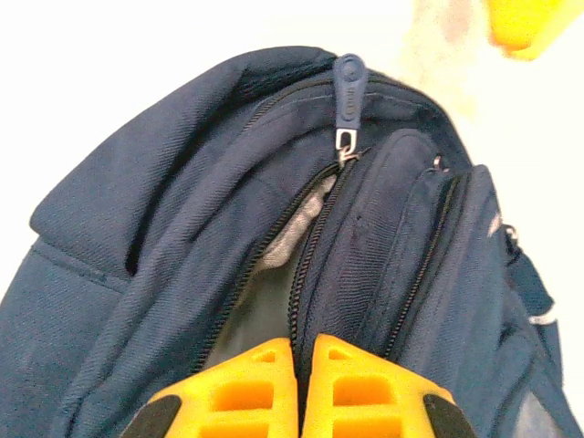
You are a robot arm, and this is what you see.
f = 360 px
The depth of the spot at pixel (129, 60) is 7 in.
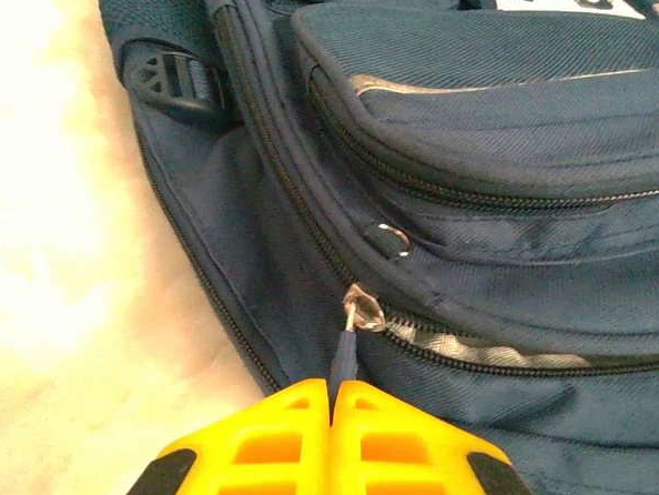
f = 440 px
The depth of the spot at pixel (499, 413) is 5 in.
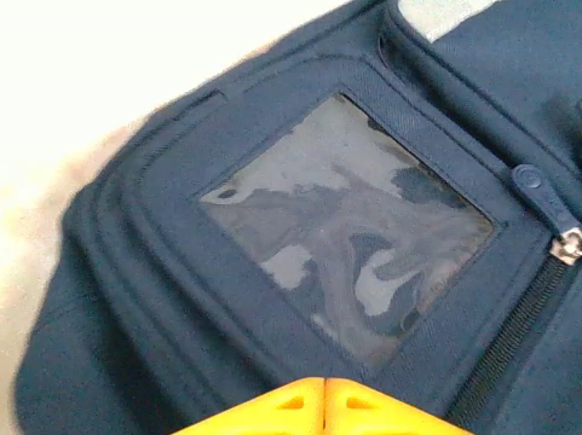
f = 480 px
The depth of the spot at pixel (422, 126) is 7 in.
